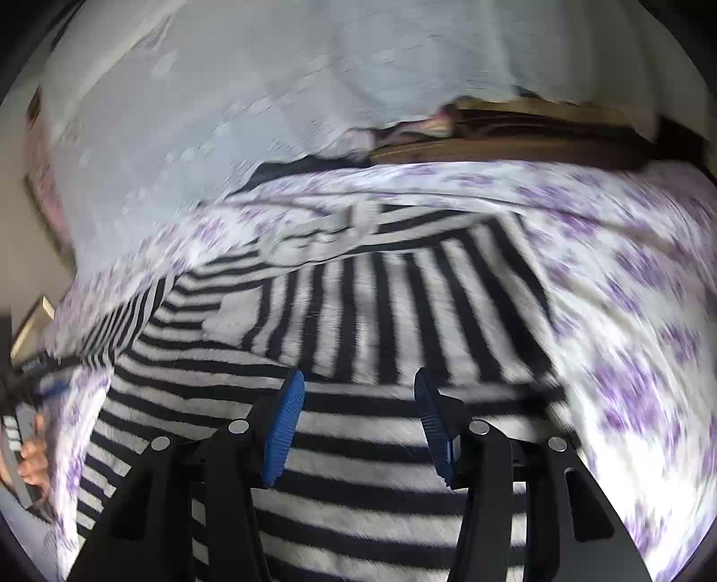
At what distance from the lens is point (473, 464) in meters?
0.06

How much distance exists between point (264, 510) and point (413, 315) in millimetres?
161

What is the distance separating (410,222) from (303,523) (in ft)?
0.89

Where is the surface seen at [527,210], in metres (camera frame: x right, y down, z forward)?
(0.175, -0.098, 0.239)

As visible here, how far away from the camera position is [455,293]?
0.20m

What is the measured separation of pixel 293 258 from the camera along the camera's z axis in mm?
301

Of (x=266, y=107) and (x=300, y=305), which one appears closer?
(x=300, y=305)

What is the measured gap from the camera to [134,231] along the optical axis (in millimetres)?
631

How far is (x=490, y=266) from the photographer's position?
0.20 meters

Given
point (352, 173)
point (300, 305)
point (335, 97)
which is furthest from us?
point (335, 97)

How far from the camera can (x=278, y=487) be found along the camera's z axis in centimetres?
12.3

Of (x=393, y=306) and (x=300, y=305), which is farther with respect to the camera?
(x=300, y=305)

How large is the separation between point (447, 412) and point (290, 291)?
0.20 meters

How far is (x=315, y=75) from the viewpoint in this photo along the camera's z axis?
0.40 meters

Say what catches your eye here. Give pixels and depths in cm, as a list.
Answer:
- sweater [359,448]: 13.5 cm

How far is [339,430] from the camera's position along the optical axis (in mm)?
145

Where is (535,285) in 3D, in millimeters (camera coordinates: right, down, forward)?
(122, -13, 164)

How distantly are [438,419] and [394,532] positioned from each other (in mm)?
74
